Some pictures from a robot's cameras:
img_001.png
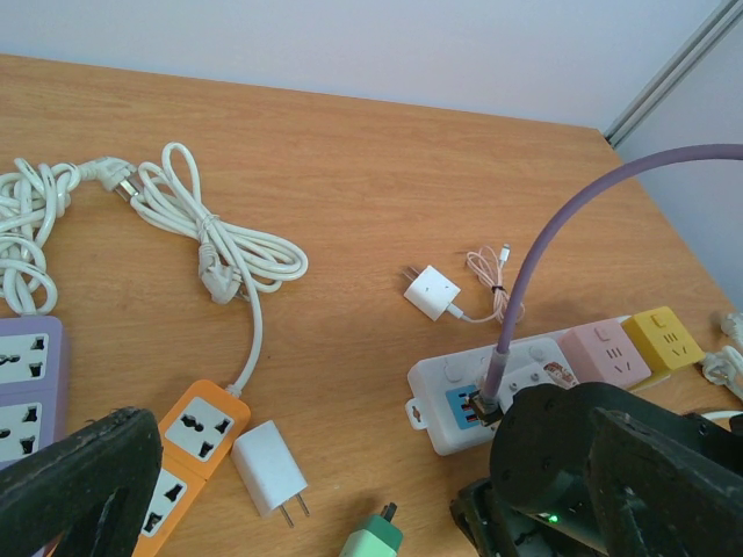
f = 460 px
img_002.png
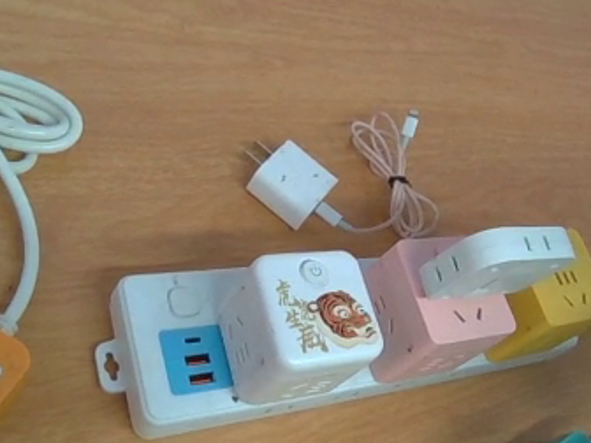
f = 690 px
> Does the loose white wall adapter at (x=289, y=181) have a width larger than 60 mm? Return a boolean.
false
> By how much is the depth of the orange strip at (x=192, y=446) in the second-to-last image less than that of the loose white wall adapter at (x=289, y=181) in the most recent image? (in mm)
123 mm
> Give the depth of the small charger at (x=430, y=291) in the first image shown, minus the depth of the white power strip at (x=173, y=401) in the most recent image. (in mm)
127 mm
